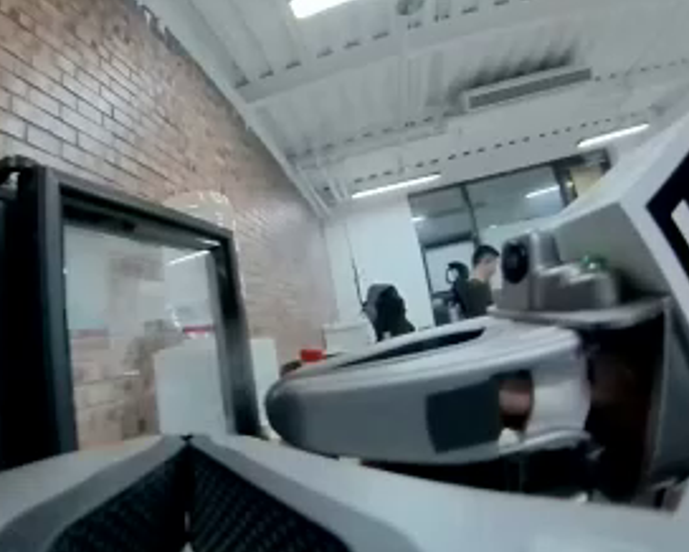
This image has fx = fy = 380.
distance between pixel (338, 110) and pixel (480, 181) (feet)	6.0
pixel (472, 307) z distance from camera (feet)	9.9
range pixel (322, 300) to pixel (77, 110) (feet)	12.7
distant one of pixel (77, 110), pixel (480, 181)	pixel (480, 181)
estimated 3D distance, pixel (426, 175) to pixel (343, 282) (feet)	5.0
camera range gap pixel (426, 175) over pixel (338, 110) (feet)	2.6
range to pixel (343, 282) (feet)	15.2
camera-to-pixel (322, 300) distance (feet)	15.2
